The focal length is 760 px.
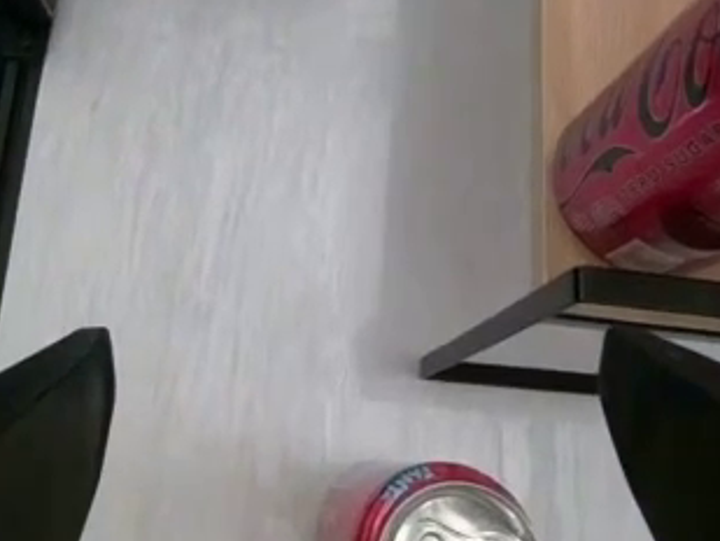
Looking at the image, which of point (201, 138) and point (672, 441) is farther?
point (201, 138)

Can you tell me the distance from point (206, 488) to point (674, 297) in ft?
0.74

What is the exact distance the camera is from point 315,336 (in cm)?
38.2

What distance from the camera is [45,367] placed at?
86 millimetres

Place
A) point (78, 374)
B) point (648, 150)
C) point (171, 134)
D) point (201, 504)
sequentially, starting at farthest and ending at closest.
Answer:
point (171, 134) → point (201, 504) → point (648, 150) → point (78, 374)

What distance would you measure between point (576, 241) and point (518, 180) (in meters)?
0.18

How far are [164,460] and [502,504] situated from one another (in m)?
0.17

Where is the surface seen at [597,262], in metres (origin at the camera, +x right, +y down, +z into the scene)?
(0.077, -0.003, 0.254)

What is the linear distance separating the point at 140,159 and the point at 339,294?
127 millimetres

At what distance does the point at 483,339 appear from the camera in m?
0.30

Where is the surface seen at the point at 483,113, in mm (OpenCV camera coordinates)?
(69, -90, 433)

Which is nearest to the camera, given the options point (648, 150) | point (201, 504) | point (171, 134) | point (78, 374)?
point (78, 374)

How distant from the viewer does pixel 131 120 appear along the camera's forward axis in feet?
1.30

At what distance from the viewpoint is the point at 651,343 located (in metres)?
0.10

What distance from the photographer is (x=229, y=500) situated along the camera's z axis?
0.35 meters

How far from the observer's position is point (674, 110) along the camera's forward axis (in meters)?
0.19

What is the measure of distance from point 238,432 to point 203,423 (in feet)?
0.06

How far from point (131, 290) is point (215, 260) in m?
0.04

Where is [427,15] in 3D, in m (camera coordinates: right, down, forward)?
(0.039, -0.151, 0.445)

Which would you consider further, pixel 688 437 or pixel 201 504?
pixel 201 504

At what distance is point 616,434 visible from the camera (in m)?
0.11

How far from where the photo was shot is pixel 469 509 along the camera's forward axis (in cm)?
25.8

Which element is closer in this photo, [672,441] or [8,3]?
[672,441]
